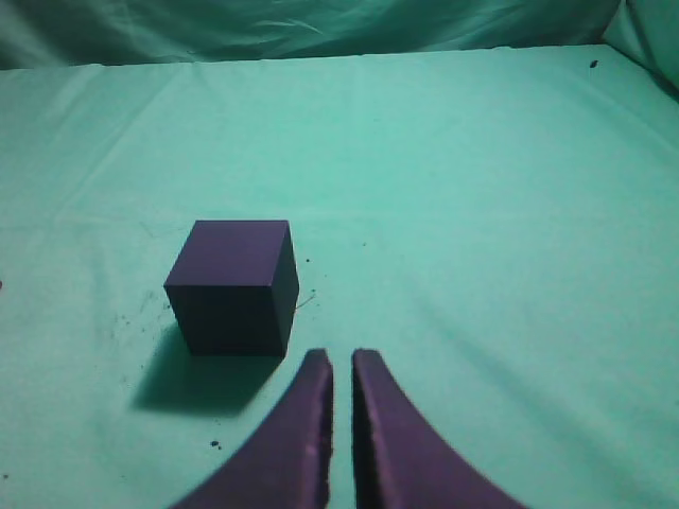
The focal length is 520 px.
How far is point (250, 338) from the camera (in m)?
0.28
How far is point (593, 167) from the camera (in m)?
0.42
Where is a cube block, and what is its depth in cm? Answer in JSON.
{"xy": [232, 285], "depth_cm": 25.8}
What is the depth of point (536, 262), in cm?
33.6
